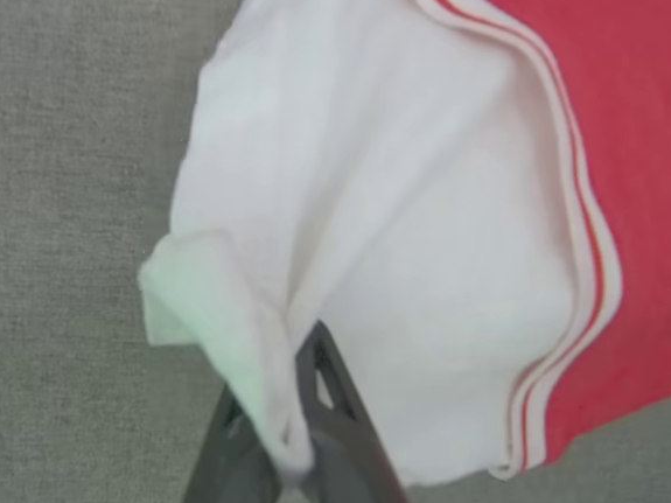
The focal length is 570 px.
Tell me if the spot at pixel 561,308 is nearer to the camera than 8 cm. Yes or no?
no

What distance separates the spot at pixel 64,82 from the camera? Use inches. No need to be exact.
approximately 6 in

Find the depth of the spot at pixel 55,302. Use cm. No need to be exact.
approximately 15 cm

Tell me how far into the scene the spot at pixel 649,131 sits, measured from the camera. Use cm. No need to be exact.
approximately 17 cm

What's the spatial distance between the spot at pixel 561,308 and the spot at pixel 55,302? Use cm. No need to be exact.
approximately 14 cm

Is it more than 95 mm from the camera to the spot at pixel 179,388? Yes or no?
yes

